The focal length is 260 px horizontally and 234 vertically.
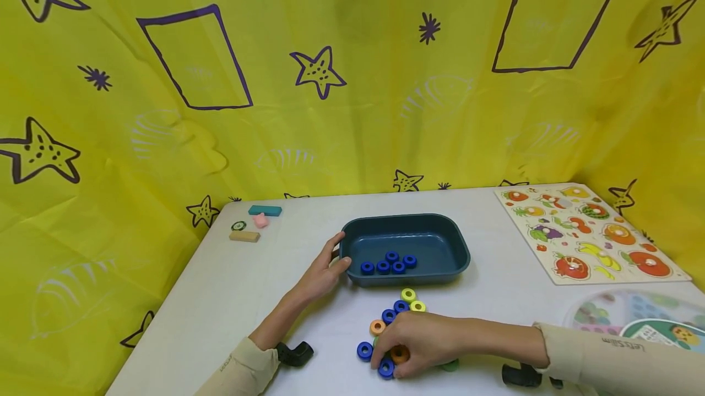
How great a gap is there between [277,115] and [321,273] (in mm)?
378

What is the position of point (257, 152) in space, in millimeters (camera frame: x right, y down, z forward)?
(-224, -126, 640)

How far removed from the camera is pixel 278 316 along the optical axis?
0.407 meters

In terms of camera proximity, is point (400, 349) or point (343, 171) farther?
point (343, 171)

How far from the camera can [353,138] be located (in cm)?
61.3

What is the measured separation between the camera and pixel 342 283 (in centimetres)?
53.6

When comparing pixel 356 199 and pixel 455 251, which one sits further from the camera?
pixel 356 199

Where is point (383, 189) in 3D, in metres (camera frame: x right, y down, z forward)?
(0.101, -0.028, 0.737)

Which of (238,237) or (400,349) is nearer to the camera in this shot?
(400,349)

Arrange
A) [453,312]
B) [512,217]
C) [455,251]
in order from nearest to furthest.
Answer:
1. [453,312]
2. [455,251]
3. [512,217]

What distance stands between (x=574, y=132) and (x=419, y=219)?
398 millimetres

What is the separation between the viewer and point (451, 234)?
0.575 metres

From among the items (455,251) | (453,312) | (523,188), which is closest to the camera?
(453,312)

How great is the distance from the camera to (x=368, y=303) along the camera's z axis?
498 mm

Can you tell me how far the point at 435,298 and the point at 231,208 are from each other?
599mm

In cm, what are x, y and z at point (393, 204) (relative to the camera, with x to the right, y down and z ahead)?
(12.4, 1.7, 70.8)

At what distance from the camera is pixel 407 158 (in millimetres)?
657

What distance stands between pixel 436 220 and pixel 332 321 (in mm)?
332

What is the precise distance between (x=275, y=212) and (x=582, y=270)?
2.239ft

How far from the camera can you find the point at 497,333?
331mm

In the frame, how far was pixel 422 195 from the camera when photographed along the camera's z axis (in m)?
0.717

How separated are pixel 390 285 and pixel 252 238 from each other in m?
0.357

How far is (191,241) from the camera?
26.01 inches
